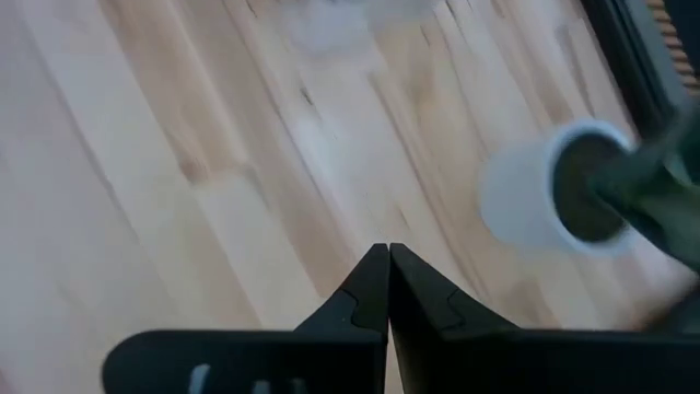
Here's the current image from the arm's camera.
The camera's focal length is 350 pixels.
The forward offset of the plant pot near (x=543, y=211) from the gripper's fingertips along the gripper's axis is 12.3 cm.
Straight-line range from the fingertips to the white pot near (x=516, y=200): 18.6 cm.
The left/right displacement of the plant pot near (x=543, y=211) relative to the tool tip is 11.6 cm to the right.
